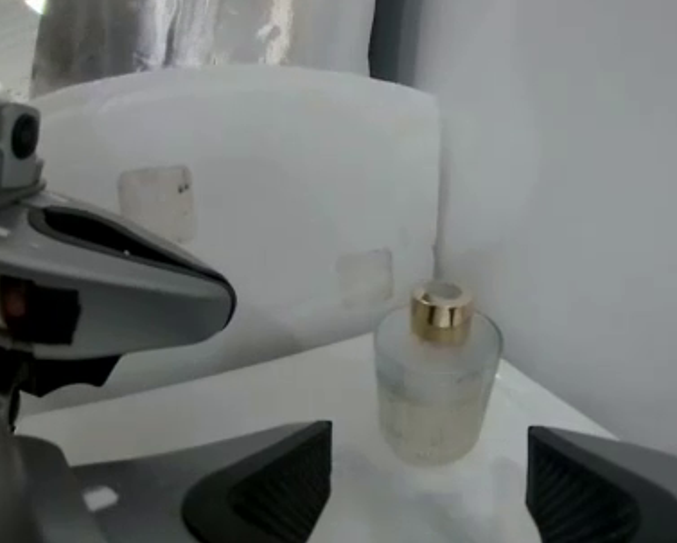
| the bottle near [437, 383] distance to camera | 4.0 inches. |
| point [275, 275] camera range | 9.2 inches. |
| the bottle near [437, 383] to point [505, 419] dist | 2.8 inches. |
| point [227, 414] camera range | 6.6 inches. |
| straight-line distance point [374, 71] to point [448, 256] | 9.5 inches. |
